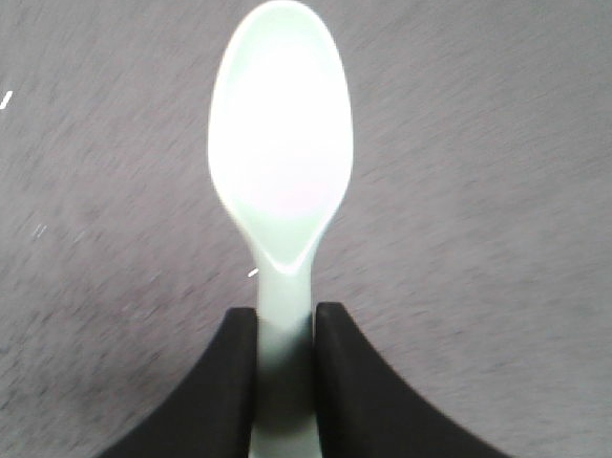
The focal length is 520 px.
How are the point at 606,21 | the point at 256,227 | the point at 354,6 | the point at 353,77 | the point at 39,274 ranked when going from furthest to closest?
the point at 606,21 > the point at 354,6 > the point at 353,77 > the point at 39,274 > the point at 256,227

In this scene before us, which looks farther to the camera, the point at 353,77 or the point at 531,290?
the point at 353,77

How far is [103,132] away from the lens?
36.7cm

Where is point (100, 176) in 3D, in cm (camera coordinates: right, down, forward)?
(-14.2, -3.6, 35.3)

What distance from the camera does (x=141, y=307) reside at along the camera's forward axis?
0.328m

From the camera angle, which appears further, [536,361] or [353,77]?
[353,77]

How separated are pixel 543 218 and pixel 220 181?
0.386 meters

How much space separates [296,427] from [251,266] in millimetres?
257

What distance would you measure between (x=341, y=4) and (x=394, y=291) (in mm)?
280

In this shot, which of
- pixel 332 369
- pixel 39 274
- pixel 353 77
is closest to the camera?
pixel 332 369

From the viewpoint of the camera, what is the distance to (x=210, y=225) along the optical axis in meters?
0.363

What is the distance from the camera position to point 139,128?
37.7cm

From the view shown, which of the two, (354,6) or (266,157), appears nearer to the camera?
(266,157)

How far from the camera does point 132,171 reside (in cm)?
36.1

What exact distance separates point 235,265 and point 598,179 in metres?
0.349

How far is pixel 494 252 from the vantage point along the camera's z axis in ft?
1.392

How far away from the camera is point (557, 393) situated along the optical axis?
0.390m

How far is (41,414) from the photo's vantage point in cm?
28.9

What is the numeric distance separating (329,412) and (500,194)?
391mm

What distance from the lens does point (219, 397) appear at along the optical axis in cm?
8.0

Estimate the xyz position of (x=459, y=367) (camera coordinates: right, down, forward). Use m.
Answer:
(0.107, 0.097, 0.376)

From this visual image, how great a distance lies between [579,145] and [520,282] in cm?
17.2

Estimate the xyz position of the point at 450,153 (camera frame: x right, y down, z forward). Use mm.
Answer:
(124, -65, 453)
